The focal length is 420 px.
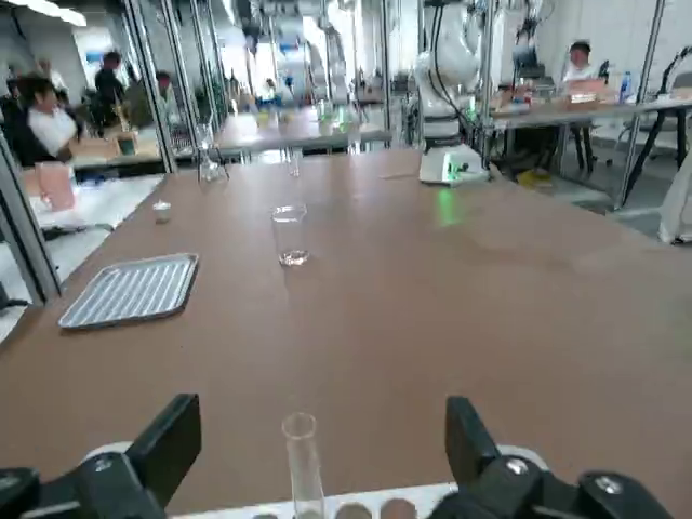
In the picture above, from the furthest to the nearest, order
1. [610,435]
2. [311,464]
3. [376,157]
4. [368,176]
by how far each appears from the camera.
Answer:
[376,157], [368,176], [610,435], [311,464]

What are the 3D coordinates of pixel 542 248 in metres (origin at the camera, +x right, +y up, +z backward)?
(0.386, 0.035, -0.831)

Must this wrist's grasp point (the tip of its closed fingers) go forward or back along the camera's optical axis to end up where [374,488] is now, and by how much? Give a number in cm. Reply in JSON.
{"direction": "forward", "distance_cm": 22.8}

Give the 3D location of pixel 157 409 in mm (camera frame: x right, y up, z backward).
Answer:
(-228, -172, -499)

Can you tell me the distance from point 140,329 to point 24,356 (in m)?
0.16

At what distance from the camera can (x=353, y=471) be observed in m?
0.40

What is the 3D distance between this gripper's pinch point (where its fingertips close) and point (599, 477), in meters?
0.09

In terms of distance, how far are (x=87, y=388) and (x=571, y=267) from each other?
0.79 meters

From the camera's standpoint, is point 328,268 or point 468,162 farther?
point 468,162

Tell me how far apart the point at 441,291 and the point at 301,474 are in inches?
19.83

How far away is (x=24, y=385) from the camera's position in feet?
1.83

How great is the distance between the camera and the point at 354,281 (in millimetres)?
765

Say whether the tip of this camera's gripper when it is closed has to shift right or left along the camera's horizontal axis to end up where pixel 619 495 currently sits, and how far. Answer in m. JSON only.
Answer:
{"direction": "right", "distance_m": 0.063}

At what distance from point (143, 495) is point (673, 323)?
695 mm

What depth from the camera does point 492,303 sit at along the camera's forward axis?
2.162ft

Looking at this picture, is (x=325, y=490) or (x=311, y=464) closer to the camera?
(x=311, y=464)

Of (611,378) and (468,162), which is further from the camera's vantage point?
(468,162)

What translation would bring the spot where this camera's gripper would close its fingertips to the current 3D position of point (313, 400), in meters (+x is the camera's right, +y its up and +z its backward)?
(-0.033, -0.108, -0.337)

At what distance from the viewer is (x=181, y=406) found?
0.13m

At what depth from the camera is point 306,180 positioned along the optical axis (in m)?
1.53

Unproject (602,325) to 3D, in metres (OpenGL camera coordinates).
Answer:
(0.357, -0.085, -0.583)

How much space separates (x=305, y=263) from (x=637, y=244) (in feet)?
2.15

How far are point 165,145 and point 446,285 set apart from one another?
181.3 centimetres

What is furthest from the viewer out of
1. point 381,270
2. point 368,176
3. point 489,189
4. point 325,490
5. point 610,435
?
point 368,176

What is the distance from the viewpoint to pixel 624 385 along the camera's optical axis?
477 mm

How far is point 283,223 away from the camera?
2.753 ft

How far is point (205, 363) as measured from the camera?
1.884 feet
